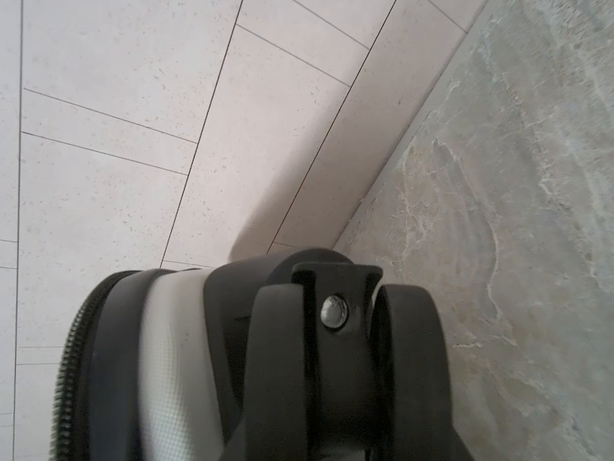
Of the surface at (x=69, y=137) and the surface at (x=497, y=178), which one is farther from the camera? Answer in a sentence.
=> Between the surface at (x=497, y=178) and the surface at (x=69, y=137), the greater distance from the camera belongs to the surface at (x=69, y=137).
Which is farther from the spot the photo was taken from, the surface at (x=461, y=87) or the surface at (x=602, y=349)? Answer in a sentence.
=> Ranking the surface at (x=461, y=87) and the surface at (x=602, y=349) by depth, the farther comes out as the surface at (x=461, y=87).
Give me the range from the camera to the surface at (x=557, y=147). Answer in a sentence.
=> In camera coordinates, the surface at (x=557, y=147) has a depth of 209 mm.
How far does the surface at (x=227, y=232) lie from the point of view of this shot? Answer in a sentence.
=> Looking through the camera, the surface at (x=227, y=232) is about 392 mm away.
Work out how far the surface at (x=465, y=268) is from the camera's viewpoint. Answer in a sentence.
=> The depth of the surface at (x=465, y=268) is 262 mm.
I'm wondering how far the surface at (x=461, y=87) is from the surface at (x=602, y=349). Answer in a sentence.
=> The vector from the surface at (x=602, y=349) to the surface at (x=461, y=87) has a length of 229 mm.
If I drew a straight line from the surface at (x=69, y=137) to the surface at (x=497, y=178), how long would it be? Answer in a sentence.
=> The segment joining the surface at (x=69, y=137) and the surface at (x=497, y=178) has a length of 350 mm.
